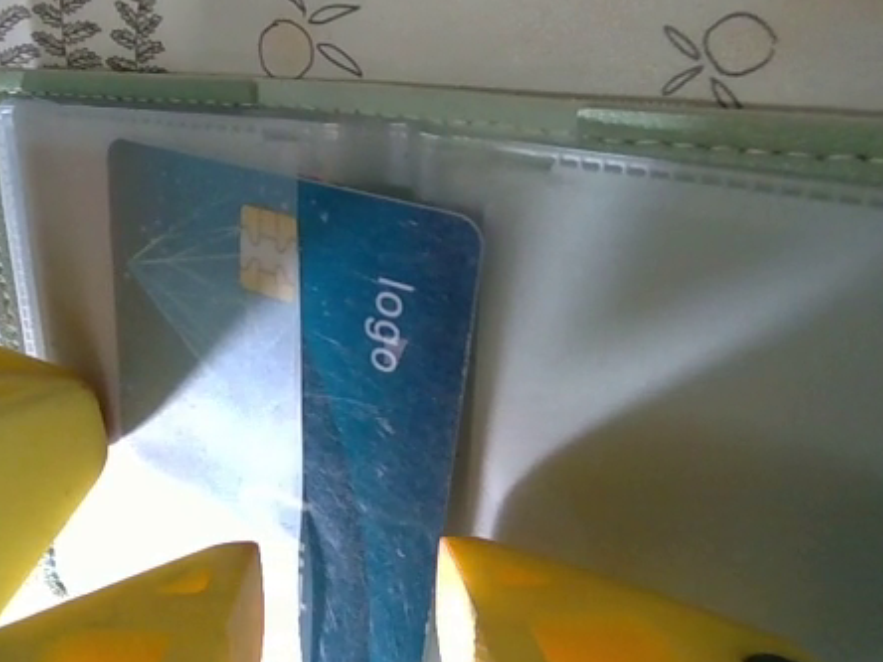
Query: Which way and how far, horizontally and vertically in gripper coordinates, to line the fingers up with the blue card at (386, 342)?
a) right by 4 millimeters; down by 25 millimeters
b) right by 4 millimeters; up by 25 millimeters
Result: b
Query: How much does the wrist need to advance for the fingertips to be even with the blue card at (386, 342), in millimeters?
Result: 13 millimeters
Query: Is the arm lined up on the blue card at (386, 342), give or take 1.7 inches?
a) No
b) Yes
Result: b
